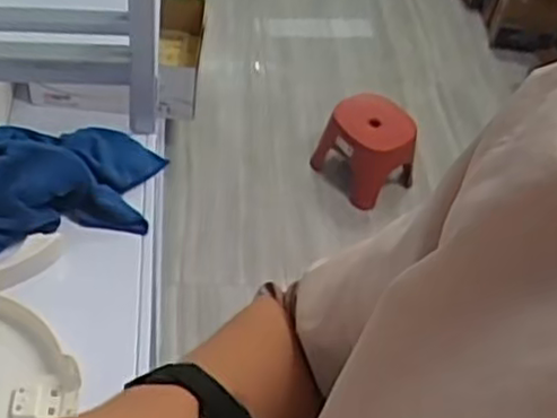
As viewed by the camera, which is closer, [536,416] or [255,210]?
[536,416]

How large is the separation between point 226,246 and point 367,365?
1.79 meters

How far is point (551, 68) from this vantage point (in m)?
0.33

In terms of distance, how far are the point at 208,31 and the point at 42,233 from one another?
1.70 m

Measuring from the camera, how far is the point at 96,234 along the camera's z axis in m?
0.82

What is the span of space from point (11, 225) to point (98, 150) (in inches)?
5.06

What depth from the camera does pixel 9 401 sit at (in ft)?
2.16

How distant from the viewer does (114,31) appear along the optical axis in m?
0.91

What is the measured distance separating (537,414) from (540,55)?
2672 mm

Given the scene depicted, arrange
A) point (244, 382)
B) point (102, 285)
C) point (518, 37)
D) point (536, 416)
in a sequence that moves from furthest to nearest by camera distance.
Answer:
point (518, 37) → point (102, 285) → point (244, 382) → point (536, 416)

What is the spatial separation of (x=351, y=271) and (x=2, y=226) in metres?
0.47

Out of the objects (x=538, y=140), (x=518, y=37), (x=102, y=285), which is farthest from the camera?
(x=518, y=37)

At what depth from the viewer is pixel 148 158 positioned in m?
0.88

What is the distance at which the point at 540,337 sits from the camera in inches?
11.00

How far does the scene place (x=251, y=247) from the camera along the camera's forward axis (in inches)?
83.98

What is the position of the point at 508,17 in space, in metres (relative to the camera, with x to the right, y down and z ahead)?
(0.775, -0.646, 2.686)

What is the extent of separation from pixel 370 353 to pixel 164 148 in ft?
6.36

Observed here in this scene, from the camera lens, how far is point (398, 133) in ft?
7.05

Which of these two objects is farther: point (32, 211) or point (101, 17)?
point (101, 17)

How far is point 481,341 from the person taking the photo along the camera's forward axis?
29.3 centimetres

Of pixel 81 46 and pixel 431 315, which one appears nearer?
pixel 431 315

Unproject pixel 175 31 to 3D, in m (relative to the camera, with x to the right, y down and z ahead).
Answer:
(-0.308, -0.532, 2.312)

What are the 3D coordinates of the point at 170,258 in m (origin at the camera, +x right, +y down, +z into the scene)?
(-0.287, 0.130, 2.032)
